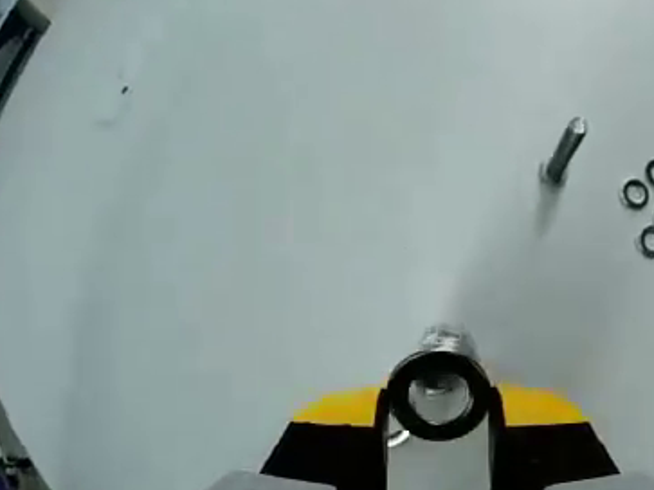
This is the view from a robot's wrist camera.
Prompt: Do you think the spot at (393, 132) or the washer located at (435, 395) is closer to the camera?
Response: washer located at (435, 395)

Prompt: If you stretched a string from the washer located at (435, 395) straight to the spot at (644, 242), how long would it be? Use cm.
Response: 14.8

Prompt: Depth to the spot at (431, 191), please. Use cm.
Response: 21.2

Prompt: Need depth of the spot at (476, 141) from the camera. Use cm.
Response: 20.8

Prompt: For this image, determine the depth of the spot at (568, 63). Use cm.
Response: 19.4

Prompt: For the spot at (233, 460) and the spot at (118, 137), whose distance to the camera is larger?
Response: spot at (118, 137)

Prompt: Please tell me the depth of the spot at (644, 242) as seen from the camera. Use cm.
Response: 15.9

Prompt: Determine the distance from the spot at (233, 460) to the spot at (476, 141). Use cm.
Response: 26.3

